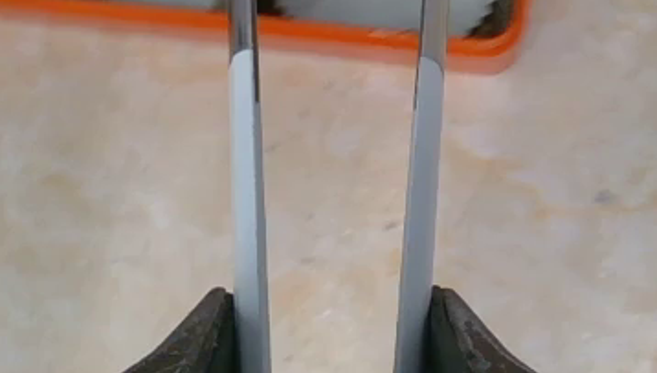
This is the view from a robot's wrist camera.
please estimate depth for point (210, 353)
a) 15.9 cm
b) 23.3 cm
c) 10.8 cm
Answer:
c
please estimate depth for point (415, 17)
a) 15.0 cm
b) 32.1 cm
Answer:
b
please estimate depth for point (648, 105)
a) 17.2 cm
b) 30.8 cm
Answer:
b
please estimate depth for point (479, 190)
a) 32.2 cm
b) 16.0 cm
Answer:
a
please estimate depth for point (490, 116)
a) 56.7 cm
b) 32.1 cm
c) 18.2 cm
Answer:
b
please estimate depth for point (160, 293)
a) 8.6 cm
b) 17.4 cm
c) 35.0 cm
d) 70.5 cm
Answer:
c
